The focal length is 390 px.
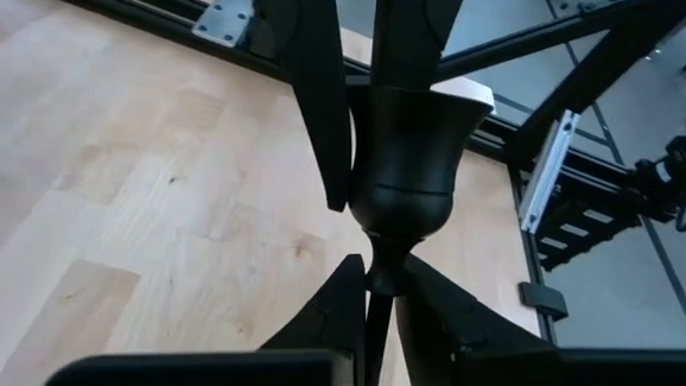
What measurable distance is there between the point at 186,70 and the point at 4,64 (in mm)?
164

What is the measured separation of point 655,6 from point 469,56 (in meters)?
0.173

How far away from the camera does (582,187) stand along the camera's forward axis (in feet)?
1.827

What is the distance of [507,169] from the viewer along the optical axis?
1.772ft

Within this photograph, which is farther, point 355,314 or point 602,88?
point 602,88

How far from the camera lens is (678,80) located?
3917 mm

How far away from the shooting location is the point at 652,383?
3.5cm

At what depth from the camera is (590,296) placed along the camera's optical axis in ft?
5.361

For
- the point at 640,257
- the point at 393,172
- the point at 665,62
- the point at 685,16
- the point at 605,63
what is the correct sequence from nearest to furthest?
the point at 393,172 < the point at 685,16 < the point at 605,63 < the point at 640,257 < the point at 665,62

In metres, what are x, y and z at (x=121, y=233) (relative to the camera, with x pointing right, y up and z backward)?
(-0.178, -0.032, -0.304)

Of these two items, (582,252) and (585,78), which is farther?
(582,252)

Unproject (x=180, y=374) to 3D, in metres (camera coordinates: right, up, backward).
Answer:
(-0.015, -0.017, -0.035)

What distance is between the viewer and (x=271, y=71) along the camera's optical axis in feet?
1.558

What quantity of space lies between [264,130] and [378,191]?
0.358 m

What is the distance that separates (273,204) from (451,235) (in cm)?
20.0

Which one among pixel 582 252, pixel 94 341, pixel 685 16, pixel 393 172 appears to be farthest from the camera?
pixel 582 252

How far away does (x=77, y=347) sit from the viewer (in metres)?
0.250

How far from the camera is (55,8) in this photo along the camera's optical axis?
0.424m

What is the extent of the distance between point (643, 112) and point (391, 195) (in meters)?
4.053

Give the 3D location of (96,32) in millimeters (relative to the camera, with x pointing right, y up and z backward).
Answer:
(-274, 178, -424)

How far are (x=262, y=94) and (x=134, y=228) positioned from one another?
0.220m

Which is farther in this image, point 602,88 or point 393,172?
point 602,88

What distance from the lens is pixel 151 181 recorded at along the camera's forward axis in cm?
34.0
